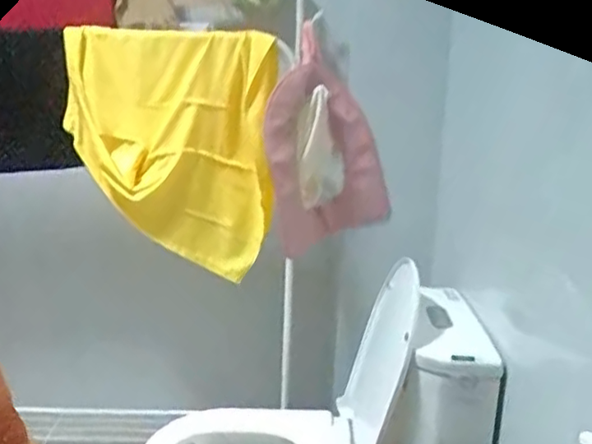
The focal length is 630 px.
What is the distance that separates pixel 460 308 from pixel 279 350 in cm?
58.9

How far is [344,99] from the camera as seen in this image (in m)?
1.413

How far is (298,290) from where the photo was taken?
1.623 m

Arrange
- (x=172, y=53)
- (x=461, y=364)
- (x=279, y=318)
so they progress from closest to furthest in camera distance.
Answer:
1. (x=461, y=364)
2. (x=172, y=53)
3. (x=279, y=318)

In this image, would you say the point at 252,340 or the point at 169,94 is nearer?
the point at 169,94

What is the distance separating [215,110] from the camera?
4.712 ft

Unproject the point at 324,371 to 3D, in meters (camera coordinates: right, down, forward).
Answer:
(0.072, 0.381, 1.600)

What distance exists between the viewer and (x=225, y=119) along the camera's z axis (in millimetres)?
1447

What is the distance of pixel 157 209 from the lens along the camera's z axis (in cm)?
157.5

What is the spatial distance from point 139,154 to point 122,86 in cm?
16.1

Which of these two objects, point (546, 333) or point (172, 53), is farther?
point (172, 53)

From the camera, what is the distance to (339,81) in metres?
1.391

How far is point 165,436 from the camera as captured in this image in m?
1.555

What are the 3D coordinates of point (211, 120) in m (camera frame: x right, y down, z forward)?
(-0.193, -0.233, 1.437)

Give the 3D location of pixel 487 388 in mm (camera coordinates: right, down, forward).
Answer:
(330, 287, 1081)

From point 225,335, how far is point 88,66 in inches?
34.48

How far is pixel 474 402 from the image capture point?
1.096 metres

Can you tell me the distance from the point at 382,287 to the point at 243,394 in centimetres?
66.4

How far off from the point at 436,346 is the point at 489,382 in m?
0.269

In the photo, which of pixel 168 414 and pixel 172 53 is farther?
pixel 168 414

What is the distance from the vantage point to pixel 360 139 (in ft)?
4.667

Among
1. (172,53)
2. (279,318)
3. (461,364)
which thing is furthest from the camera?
(279,318)

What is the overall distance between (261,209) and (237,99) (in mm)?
270
